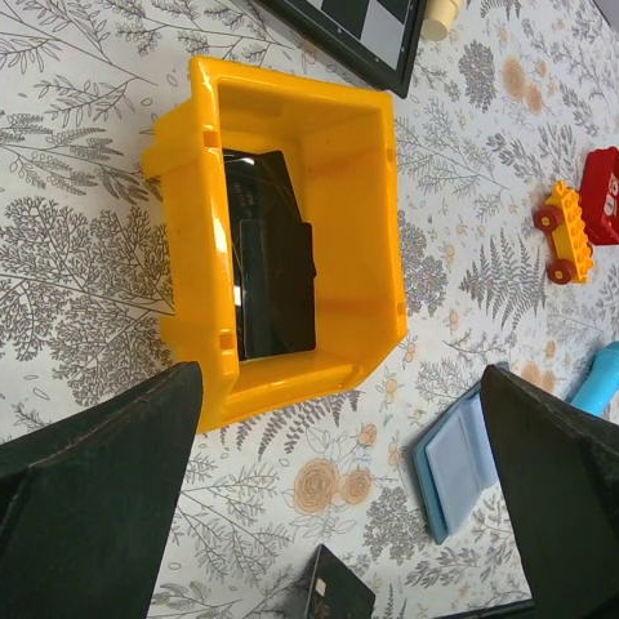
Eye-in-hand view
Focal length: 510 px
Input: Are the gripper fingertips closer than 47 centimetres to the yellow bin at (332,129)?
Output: yes
